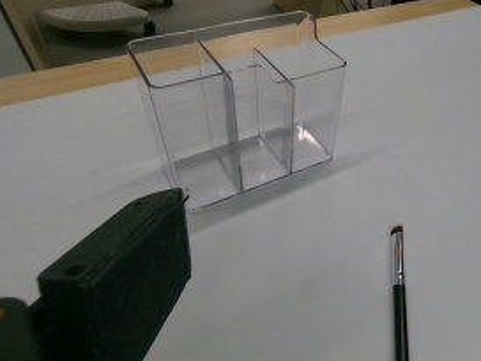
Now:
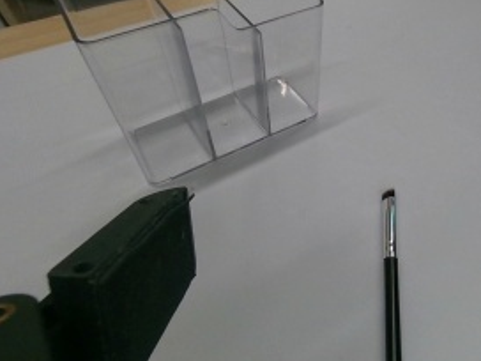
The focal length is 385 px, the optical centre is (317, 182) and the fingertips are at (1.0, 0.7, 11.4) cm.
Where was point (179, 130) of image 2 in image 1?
[210, 165]
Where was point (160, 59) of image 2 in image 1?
[201, 102]
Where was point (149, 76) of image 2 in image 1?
[191, 117]
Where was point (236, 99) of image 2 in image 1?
[260, 141]
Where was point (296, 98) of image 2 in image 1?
[313, 142]
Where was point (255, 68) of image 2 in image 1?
[284, 115]
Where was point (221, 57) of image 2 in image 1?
[250, 103]
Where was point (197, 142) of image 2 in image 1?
[225, 176]
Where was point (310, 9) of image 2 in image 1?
[335, 69]
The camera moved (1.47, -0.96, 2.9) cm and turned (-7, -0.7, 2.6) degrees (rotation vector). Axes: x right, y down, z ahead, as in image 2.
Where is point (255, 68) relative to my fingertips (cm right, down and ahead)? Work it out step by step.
Match in image 1: (284, 115)
Lens distortion: small
With the camera's turn undone = (284, 115) rotated by (7, 0.7, -2.6) degrees = (284, 67)
Parallax in x = 284 − 255 = 29 px
Pixels from centre = 284 − 317 = -33 px
Depth = (focal length × move right − pixels from centre × move ahead) ÷ parallax = (385 × 1.47 − (-33) × 2.9) ÷ 29 = (565.95 − (-95.7)) ÷ 29 = 661.65 ÷ 29 = 22.8 cm
Right of the camera = (x − centre x) × depth ÷ focal length = (255 − 317) × 22.8 ÷ 385 = -3.7 cm
Down from the camera = (y − centre y) × depth ÷ focal length = (68 − 182) × 22.8 ÷ 385 = -6.8 cm
Offset = (right, down, depth) − fingertips = (-3.7, -6.8, 22.8) − (1.0, 0.7, 11.4) = (-4.7, -7.5, 11.4) cm
Would the fingertips close on that exact spot? no
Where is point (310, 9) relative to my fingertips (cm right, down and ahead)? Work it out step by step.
Match in image 1: (335, 69)
Lens distortion: small
With the camera's turn undone = (335, 69) rotated by (7, 0.7, -2.6) degrees = (334, 15)
Parallax in x = 334 − 310 = 24 px
Pixels from centre = 334 − 317 = 17 px
Depth = (focal length × move right − pixels from centre × move ahead) ÷ parallax = (385 × 1.47 − 17 × 2.9) ÷ 24 = (565.95 − 49.3) ÷ 24 = 516.65 ÷ 24 = 21.5 cm
Right of the camera = (x − centre x) × depth ÷ focal length = (310 − 317) × 21.5 ÷ 385 = -0.4 cm
Down from the camera = (y − centre y) × depth ÷ focal length = (9 − 182) × 21.5 ÷ 385 = -9.7 cm
Offset = (right, down, depth) − fingertips = (-0.4, -9.7, 21.5) − (1.0, 0.7, 11.4) = (-1.4, -10.4, 10.1) cm
Would the fingertips close on that exact spot? no
